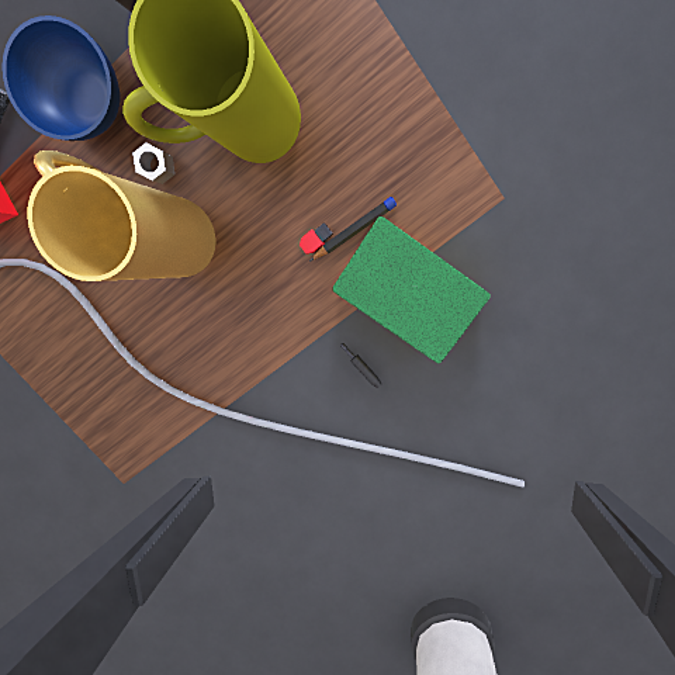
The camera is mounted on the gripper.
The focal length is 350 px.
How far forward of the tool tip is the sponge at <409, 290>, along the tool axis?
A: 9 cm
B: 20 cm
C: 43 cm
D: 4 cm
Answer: B
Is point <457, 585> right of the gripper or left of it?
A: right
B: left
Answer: A
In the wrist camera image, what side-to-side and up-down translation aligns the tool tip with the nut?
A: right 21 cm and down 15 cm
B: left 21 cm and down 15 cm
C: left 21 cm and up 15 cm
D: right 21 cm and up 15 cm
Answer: C
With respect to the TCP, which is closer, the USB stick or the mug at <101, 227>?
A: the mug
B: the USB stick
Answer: B
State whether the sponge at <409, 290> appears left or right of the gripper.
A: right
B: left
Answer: A
